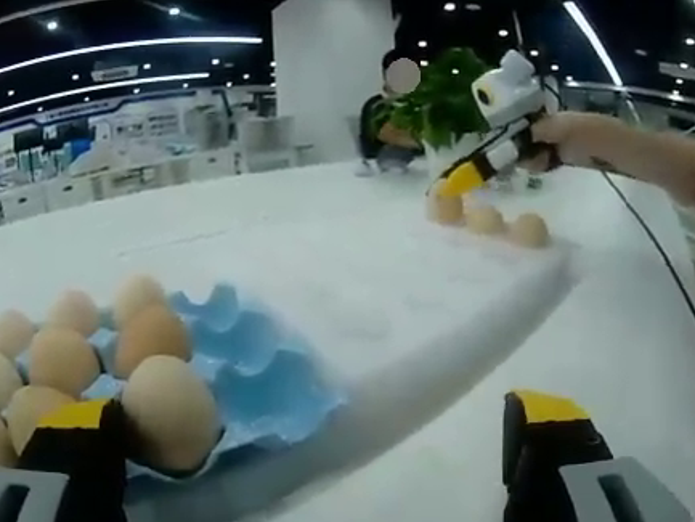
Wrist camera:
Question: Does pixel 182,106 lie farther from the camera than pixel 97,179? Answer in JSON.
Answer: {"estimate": true}

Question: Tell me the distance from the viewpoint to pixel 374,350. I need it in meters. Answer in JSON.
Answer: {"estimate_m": 0.16}

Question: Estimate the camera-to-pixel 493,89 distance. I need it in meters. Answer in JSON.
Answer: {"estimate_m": 0.32}

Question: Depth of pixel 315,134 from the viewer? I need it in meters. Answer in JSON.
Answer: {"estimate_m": 3.33}

